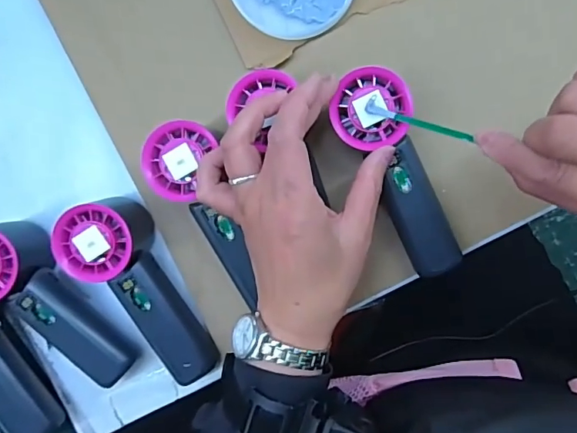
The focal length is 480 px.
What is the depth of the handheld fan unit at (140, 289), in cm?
36.9
